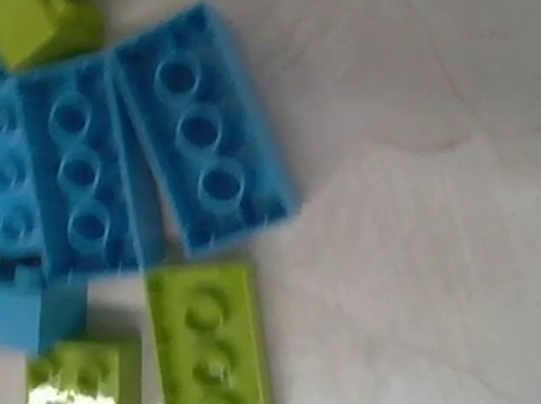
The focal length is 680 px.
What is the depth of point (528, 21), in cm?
18.1
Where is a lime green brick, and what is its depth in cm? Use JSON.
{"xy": [215, 363], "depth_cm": 20.4}
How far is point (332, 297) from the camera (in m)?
0.201
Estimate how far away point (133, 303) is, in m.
0.219
